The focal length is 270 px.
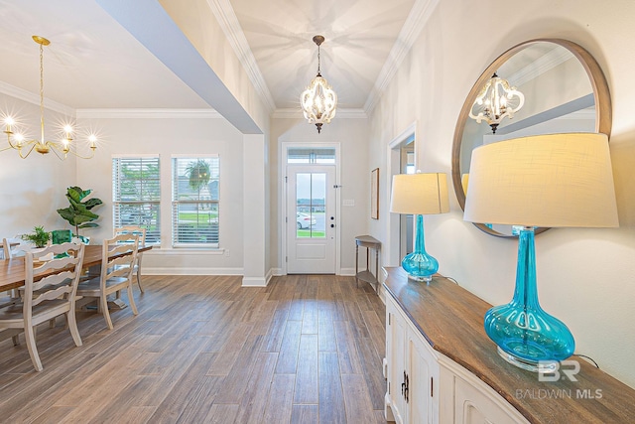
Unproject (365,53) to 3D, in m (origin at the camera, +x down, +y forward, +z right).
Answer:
(-1.79, 3.00, 0.54)

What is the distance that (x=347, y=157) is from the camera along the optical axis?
16.1 feet

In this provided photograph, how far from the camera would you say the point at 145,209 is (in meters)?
4.98

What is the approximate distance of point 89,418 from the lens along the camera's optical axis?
1717 millimetres

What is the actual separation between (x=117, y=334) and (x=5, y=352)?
2.73ft

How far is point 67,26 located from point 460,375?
4.04 meters

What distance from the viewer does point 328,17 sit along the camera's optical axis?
2.40 metres

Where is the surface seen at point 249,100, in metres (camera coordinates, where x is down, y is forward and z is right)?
(-1.41, 3.39, -0.86)

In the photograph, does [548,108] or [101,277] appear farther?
[101,277]

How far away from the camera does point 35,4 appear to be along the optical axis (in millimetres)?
2273

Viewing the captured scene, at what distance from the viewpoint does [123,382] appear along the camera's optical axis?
6.73 feet

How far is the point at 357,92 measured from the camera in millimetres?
4082

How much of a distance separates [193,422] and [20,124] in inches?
198

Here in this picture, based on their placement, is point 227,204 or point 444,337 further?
point 227,204

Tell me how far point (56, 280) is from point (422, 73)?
12.0 ft

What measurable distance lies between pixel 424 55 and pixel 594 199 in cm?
210

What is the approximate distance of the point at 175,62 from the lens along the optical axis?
206 cm

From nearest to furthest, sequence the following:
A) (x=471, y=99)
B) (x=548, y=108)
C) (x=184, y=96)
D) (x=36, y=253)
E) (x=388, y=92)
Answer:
(x=548, y=108)
(x=471, y=99)
(x=36, y=253)
(x=388, y=92)
(x=184, y=96)

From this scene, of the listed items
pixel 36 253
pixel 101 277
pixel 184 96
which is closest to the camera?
pixel 36 253

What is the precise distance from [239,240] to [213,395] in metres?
3.25

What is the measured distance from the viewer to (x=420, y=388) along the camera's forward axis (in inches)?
47.6

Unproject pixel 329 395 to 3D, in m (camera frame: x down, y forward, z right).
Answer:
(1.31, 1.91, 0.09)

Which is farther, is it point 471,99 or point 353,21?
point 353,21
